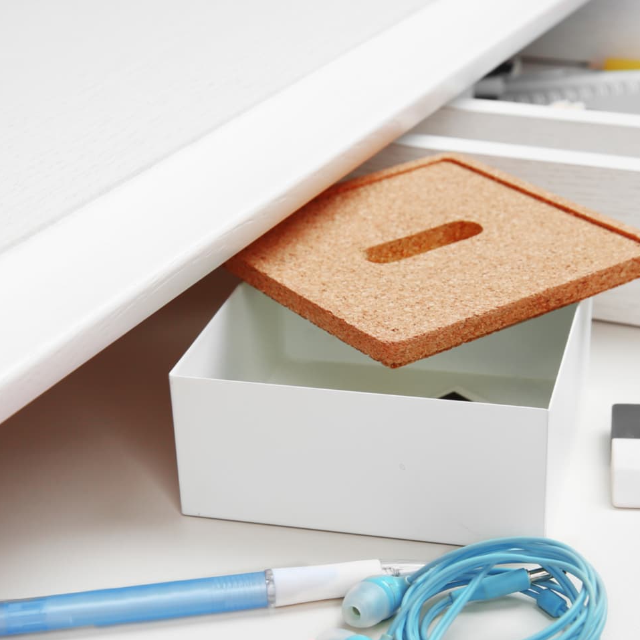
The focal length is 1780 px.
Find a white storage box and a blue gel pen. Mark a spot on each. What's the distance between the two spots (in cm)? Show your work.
White storage box: at (377, 425), depth ≈ 49.2 cm
Blue gel pen: at (128, 604), depth ≈ 47.6 cm
Gap in the image plane ≈ 8.2 cm
Depth gap = 49.2 - 47.6 = 1.6 cm
Total distance = sqrt(gap in the image plane^2 + depth gap^2) = sqrt(8.2^2 + 1.6^2) = 8.4 cm
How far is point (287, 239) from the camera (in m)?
0.540
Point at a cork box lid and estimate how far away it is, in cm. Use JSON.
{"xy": [436, 255], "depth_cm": 52.4}
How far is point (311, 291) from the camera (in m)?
0.507
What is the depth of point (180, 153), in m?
0.512
